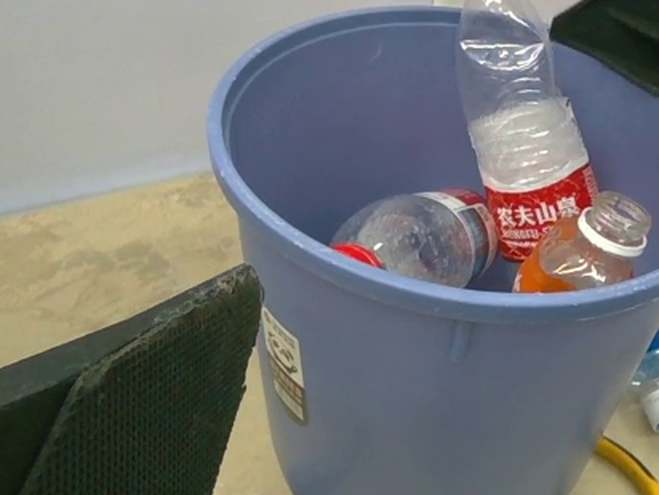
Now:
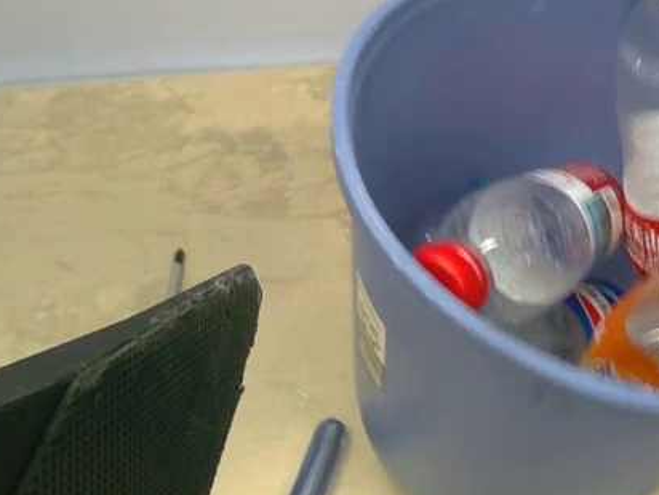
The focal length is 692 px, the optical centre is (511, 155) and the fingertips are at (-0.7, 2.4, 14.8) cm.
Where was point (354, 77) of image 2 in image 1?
[223, 118]
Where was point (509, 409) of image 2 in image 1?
[434, 370]
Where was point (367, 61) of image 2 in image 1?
[232, 106]
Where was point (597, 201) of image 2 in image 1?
[471, 212]
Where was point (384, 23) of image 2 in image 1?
[242, 73]
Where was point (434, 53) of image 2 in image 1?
[295, 101]
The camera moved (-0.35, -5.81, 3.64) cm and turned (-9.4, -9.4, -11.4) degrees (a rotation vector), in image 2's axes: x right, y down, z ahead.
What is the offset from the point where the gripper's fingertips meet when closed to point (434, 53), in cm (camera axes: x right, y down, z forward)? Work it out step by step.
Match in image 1: (295, 101)
Lens distortion: small
With the camera's turn undone = (295, 101) rotated by (9.4, 9.4, 11.4) degrees = (435, -42)
Disparity in y = -42 - 53 = -95 px
Pixels from centre = -42 - 155 = -197 px
Depth = (focal length * move down - pixels from centre * move ahead) / disparity = (692 * (-5.81) - (-197) * 3.64) / (-95) = (-4020.52 - (-717.08)) / (-95) = -3303.44 / (-95) = 34.8 cm
Right of the camera = (x - centre x) * depth / focal length = (434 - 511) * 34.8 / 692 = -3.9 cm
Down from the camera = (y - centre y) * depth / focal length = (53 - 155) * 34.8 / 692 = -5.1 cm
Offset = (right, down, depth) - fingertips = (-3.9, -5.1, 34.8) - (-0.7, 2.4, 14.8) = (-3.2, -7.5, 20.0) cm
Is that point where the fingertips would close? no
